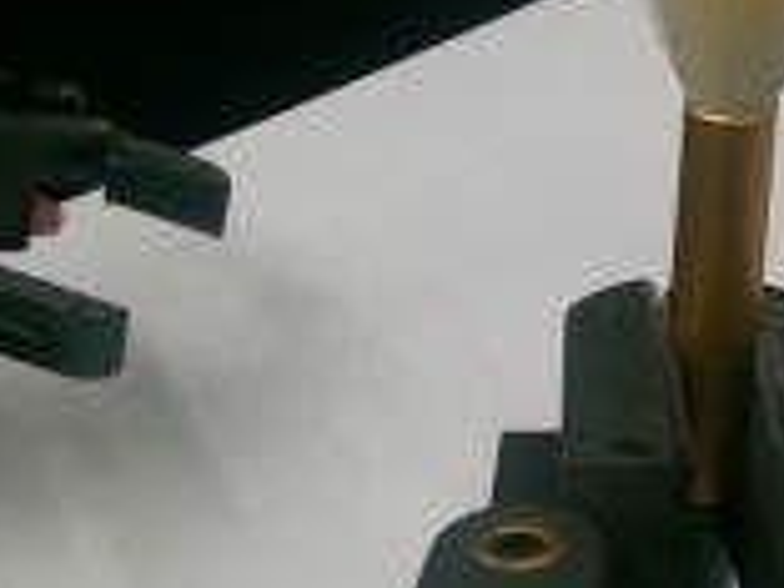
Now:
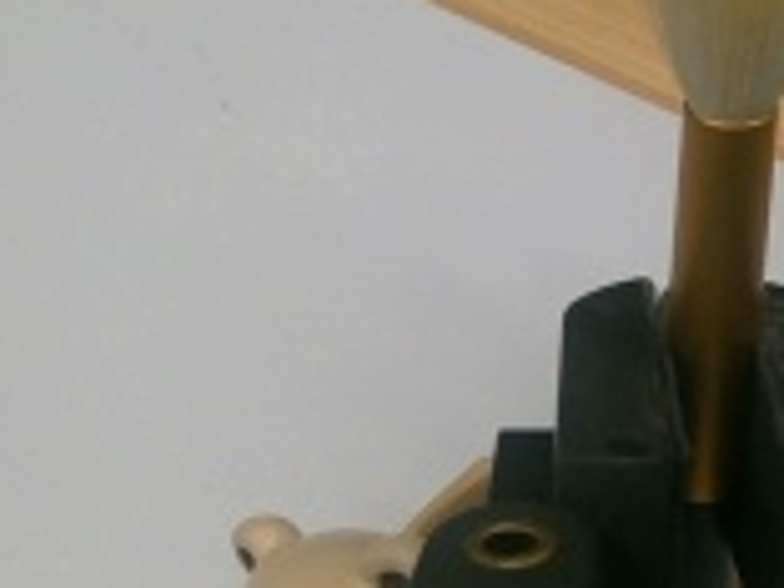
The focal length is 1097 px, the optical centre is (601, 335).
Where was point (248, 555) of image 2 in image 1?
out of view
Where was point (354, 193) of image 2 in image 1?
out of view
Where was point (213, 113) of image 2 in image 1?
out of view
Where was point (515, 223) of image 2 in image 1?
out of view
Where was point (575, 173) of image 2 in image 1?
out of view
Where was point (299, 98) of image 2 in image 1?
out of view
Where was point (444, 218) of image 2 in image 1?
out of view
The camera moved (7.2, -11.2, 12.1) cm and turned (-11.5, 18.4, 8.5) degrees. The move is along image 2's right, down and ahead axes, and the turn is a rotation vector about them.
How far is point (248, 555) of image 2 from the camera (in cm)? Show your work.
In image 1: out of view, so can't triangulate
Depth ≈ 14.2 cm
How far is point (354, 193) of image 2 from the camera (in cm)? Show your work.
In image 1: out of view, so can't triangulate
Depth ≈ 31.0 cm
